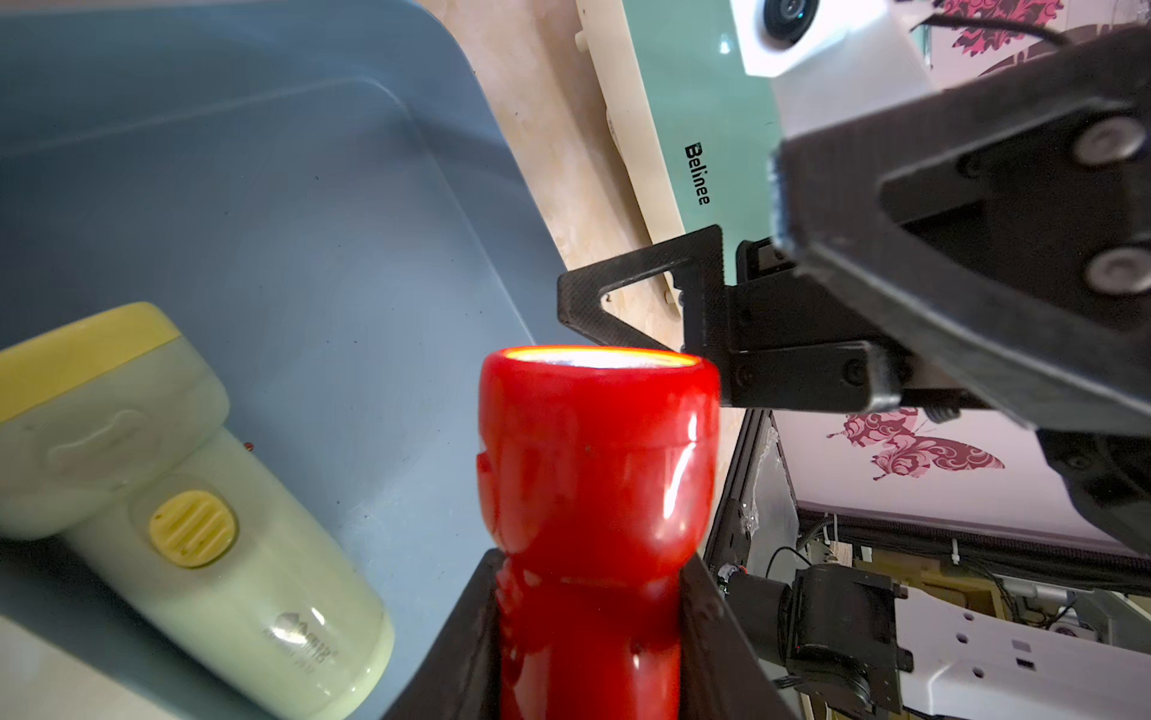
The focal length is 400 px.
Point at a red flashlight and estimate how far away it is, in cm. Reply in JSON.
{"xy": [597, 421], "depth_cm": 6.4}
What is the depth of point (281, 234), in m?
0.15
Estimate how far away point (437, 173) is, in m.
0.20
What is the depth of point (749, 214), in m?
0.31
